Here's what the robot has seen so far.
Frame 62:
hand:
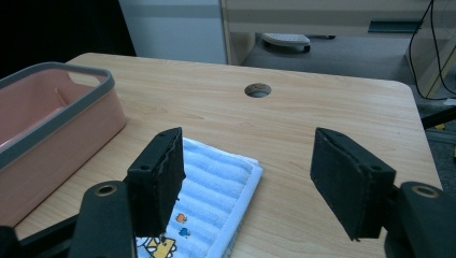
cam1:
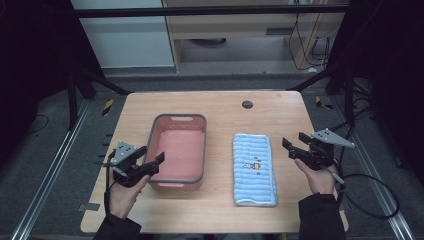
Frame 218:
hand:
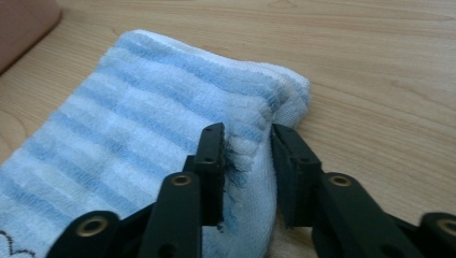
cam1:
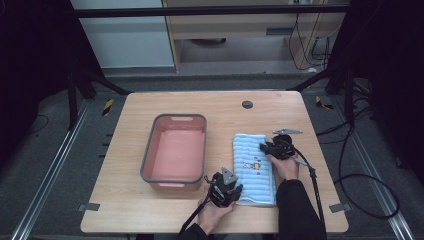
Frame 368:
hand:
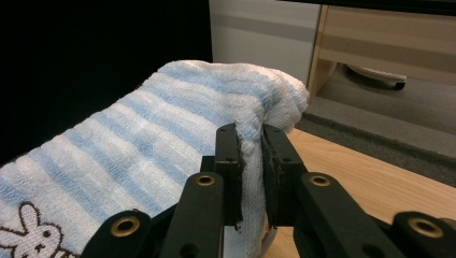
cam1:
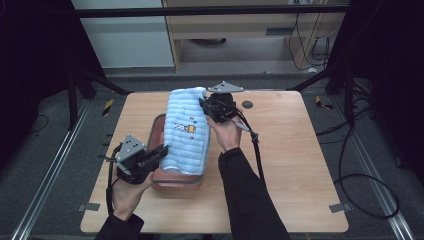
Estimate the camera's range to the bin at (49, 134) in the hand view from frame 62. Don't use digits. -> twenty-seven centimetres
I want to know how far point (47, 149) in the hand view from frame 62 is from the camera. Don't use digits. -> twenty-eight centimetres
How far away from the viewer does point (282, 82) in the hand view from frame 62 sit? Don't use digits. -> forty-four centimetres
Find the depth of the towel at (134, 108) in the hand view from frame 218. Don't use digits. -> twelve centimetres
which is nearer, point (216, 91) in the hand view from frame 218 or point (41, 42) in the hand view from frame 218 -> point (216, 91) in the hand view from frame 218
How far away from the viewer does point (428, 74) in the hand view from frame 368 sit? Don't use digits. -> one hundred five centimetres
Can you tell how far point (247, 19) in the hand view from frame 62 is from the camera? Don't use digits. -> one hundred thirty-seven centimetres
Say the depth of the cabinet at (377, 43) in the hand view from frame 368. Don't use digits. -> one hundred ten centimetres
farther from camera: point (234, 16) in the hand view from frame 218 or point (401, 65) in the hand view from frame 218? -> point (234, 16) in the hand view from frame 218
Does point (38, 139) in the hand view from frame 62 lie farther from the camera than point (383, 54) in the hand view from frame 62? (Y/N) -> N
